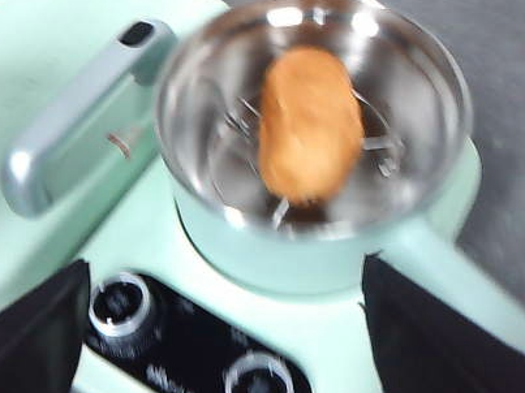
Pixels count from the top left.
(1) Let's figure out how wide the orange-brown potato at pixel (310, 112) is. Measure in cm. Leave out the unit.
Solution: 5.3
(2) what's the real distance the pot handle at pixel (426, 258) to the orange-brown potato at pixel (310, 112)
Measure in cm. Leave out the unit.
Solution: 8.7
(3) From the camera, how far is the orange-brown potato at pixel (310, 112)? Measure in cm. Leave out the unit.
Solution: 29.4
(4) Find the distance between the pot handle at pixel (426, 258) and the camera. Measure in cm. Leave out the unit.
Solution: 26.6
